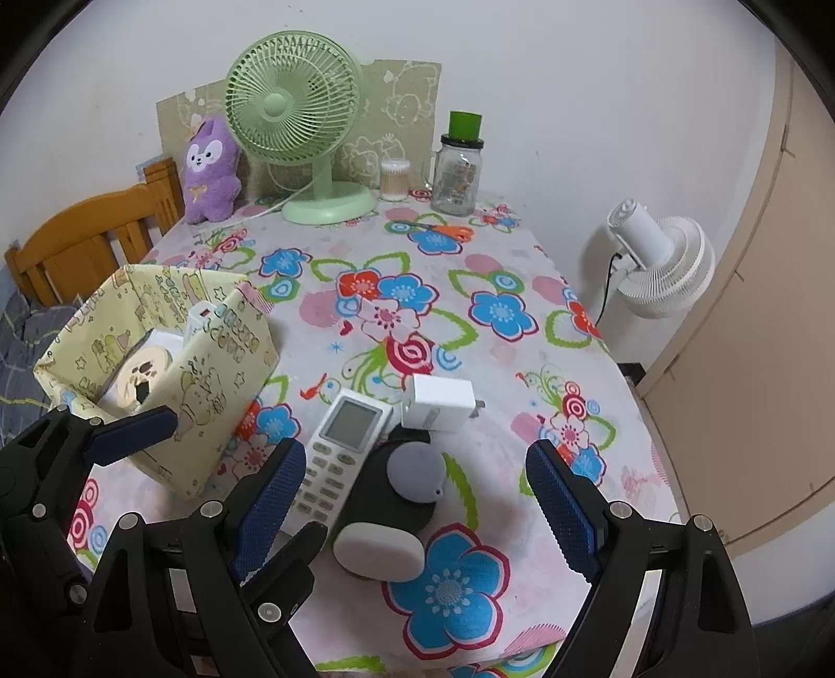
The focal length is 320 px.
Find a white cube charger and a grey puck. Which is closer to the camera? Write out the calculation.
White cube charger: pixel (441, 404), depth: about 21.7 cm
Grey puck: pixel (415, 472), depth: about 19.7 cm
Compare the depths: 19.7 < 21.7
Closer: grey puck
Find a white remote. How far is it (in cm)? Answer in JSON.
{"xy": [342, 457], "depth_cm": 20.7}
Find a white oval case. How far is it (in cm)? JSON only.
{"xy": [379, 553], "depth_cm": 15.4}
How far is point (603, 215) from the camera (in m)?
0.66
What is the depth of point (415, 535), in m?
0.18
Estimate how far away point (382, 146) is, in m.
0.53
